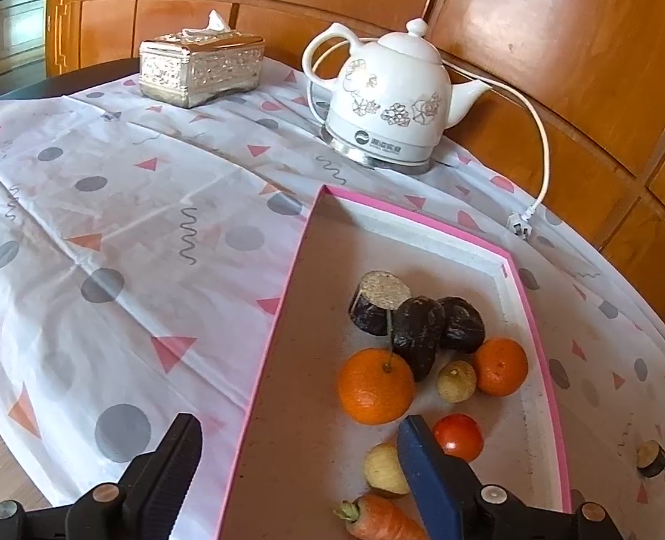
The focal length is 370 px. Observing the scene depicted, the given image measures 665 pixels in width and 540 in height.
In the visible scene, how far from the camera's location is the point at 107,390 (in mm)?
157

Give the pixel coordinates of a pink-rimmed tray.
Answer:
[278,337]

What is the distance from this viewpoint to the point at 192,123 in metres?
0.41

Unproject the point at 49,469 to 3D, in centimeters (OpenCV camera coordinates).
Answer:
(-15.5, 10.5, 13.4)

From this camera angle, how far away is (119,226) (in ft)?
0.81

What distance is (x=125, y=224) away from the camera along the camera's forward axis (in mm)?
251

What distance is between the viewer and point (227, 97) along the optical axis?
1.649 feet

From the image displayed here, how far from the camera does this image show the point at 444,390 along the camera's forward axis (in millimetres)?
201

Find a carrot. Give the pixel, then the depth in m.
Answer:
[388, 525], 0.130 m

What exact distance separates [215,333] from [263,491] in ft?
0.32

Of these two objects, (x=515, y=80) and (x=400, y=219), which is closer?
(x=400, y=219)

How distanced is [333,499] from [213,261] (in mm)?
174

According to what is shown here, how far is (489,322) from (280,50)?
60.4 centimetres

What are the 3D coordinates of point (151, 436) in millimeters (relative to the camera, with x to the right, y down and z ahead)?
(-87, 79, 148)

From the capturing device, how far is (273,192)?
32.9 cm

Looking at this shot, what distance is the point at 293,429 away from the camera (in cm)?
17.2

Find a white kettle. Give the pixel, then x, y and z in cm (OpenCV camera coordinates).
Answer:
(391, 104), at (7.0, -19.0, 38.6)

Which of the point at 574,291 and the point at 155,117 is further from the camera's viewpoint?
the point at 155,117

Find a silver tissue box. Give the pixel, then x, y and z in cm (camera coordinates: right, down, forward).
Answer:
(203,62), at (-16.7, -29.5, 42.8)

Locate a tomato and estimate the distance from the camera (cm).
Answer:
[460,436], 17.1 cm

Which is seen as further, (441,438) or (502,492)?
(441,438)

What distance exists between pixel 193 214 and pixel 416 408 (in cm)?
22.1
